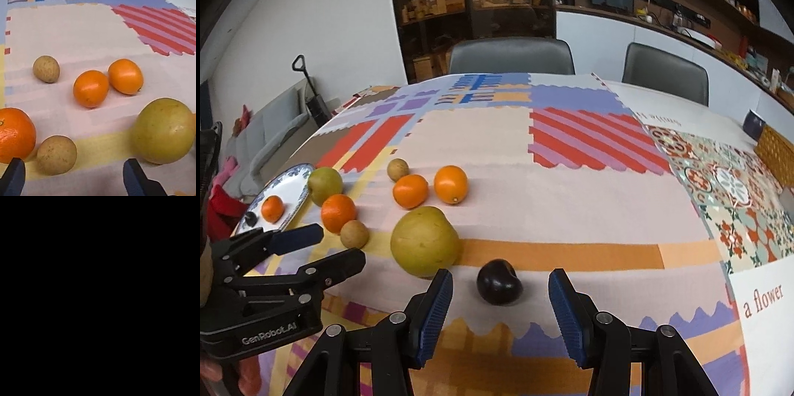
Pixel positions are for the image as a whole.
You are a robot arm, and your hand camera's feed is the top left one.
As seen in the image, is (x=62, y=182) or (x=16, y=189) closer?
(x=16, y=189)

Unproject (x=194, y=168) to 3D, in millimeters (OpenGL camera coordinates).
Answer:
(88, -60, -156)

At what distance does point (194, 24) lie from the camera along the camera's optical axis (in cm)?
38.0

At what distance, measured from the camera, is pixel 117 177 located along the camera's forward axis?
0.463 ft

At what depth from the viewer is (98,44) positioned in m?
0.256

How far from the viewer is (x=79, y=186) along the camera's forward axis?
13.2 cm

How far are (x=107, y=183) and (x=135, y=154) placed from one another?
0.035 metres

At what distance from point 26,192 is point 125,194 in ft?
0.233

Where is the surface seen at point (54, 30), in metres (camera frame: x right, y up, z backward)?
(-0.059, 0.096, -0.268)

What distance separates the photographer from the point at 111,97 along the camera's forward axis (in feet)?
0.640

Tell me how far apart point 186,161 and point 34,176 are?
0.420 feet

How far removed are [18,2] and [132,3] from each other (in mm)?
234

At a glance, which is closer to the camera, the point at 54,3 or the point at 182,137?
the point at 182,137

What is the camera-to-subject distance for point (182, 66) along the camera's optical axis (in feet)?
0.841

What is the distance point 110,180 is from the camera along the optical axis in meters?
0.139

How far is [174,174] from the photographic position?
0.149 metres

